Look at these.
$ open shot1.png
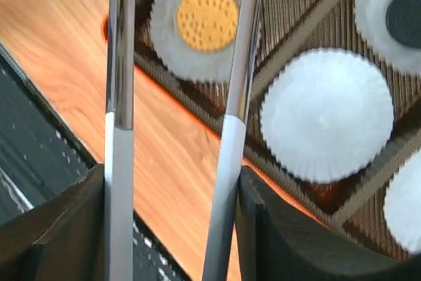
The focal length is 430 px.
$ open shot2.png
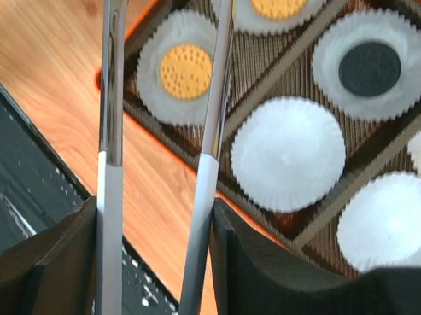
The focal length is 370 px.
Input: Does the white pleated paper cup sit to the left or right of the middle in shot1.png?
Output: right
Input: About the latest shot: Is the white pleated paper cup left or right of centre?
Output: right
